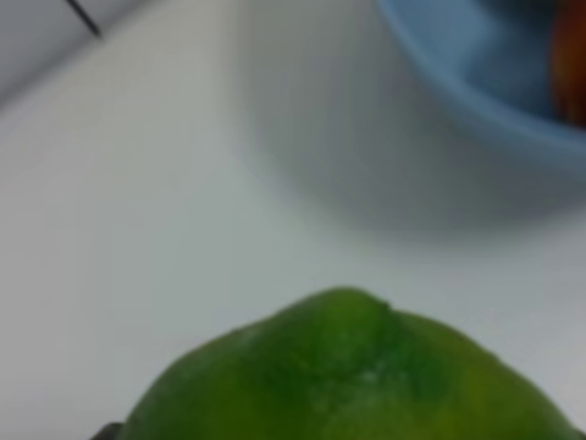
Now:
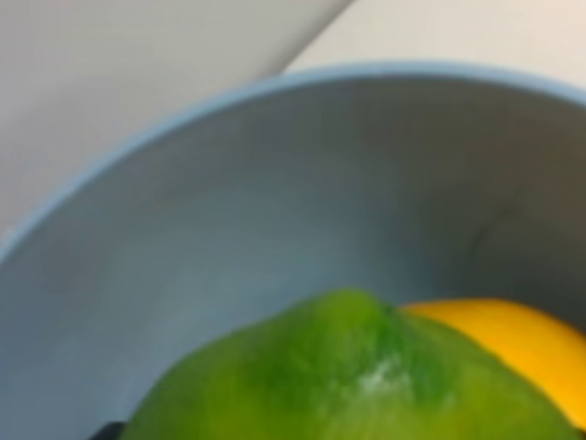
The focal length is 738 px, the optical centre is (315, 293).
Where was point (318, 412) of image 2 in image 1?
moved
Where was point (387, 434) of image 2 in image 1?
moved
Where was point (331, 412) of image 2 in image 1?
moved
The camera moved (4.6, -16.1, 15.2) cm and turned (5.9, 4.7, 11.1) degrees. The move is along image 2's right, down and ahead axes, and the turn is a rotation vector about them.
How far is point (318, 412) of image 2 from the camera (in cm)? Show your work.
Same point in image 1: it moved, so can't triangulate
Depth by eye ≈ 7.7 cm
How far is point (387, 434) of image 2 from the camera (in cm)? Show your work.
Same point in image 1: it moved, so can't triangulate
Depth by eye ≈ 7.6 cm
